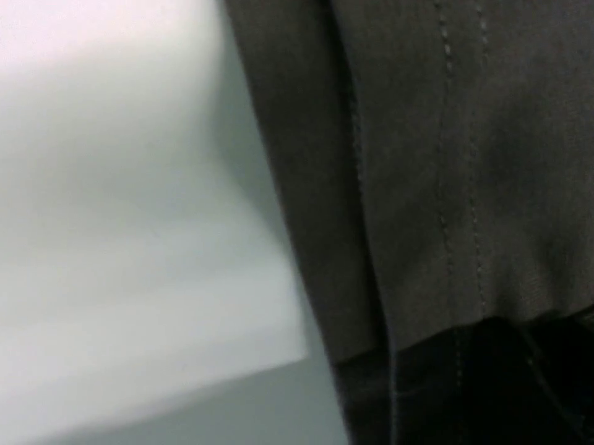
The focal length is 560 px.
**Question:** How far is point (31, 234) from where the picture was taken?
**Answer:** 10 centimetres

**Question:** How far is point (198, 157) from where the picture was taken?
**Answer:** 9 centimetres

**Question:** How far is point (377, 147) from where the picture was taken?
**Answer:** 9 centimetres

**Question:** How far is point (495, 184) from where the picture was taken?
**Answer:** 10 centimetres

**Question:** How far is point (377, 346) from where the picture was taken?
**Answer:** 11 centimetres

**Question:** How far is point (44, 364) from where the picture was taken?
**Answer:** 10 centimetres

